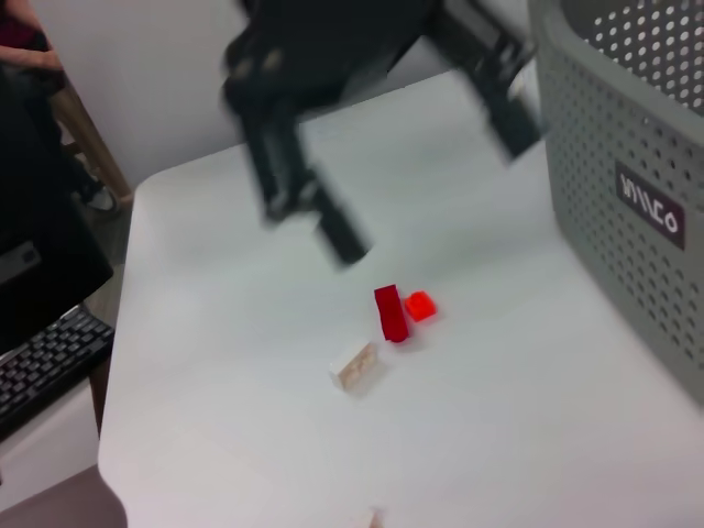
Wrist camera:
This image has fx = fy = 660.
Length of the straight line joining the surface at (185, 223) and the surface at (274, 264)? Use cm. A rough figure will do. Number only.
14

Length of the straight line joining the surface at (101, 190) and the surface at (579, 253)? Use cm. A rough figure will do. Number only.
248

Length of the straight line joining the surface at (465, 334) and the surface at (191, 303)? Use cm. A rough figure will do. Number only.
22

